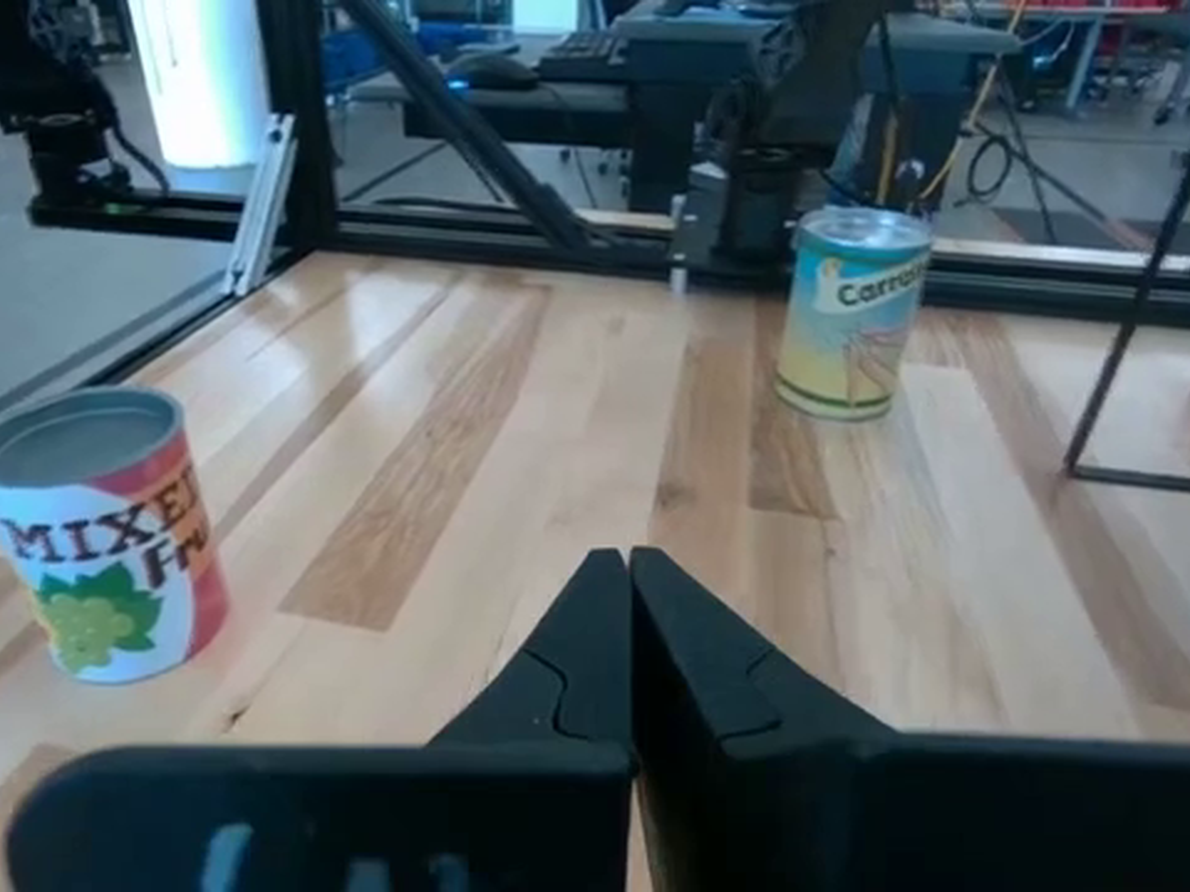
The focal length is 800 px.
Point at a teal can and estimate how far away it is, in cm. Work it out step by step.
Location: (851, 308)
Edges: (839, 416), (866, 210)
Apparent size = √((866 − 839)² + (416 − 210)²) = 208 px
True size ≈ 11.1 cm
Depth = focal length × true size ÷ apparent size = 800 × 11.1 ÷ 208 = 42.7 cm
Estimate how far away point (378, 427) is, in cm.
43.1
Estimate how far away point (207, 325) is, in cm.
54.3
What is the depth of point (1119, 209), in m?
3.078
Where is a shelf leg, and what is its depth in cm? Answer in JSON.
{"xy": [1126, 333], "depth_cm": 35.7}
